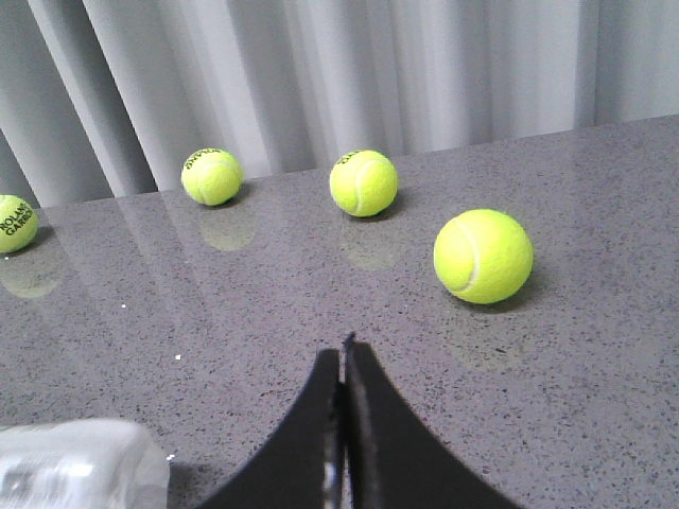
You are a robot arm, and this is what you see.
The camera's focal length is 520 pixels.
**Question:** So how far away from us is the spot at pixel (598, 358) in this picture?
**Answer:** Somewhere near 315mm.

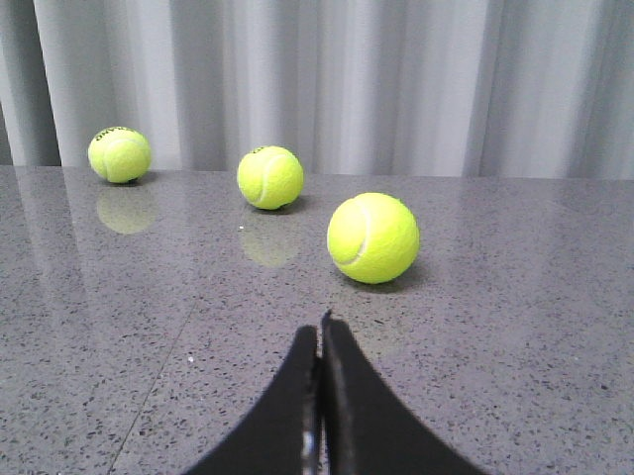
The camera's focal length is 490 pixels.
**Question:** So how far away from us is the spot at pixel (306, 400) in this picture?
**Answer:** Somewhere near 80mm.

